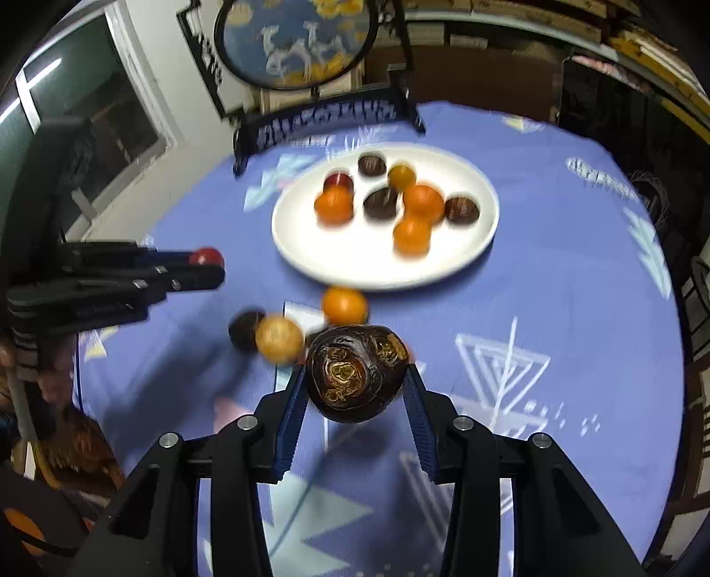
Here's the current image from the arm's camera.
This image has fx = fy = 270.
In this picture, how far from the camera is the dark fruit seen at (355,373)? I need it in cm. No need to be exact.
Roughly 10 cm.
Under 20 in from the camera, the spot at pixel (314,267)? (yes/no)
Yes.
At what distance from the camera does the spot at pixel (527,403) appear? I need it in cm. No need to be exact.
Roughly 17 cm.
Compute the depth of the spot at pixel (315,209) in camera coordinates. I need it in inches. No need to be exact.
Roughly 12 in.
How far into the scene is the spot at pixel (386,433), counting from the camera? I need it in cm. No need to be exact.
Roughly 18 cm.
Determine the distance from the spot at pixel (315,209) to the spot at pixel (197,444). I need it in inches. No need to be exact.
Roughly 11 in.
